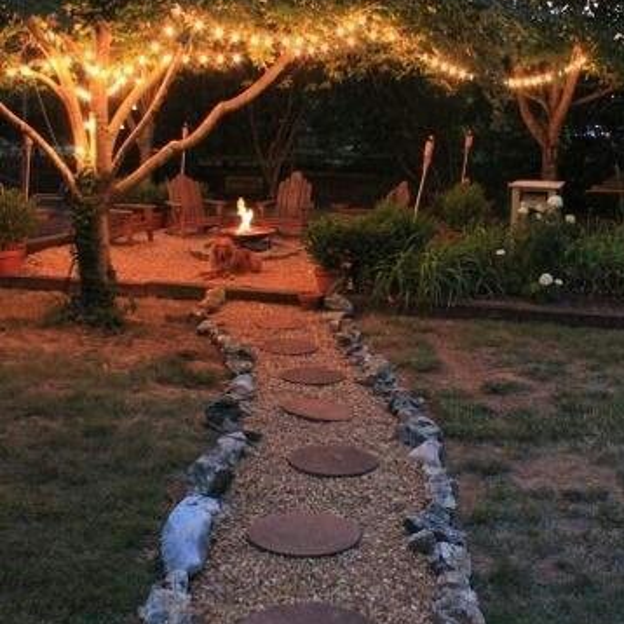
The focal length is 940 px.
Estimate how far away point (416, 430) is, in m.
4.898
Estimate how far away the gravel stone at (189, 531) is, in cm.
344.5
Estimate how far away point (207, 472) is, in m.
4.051
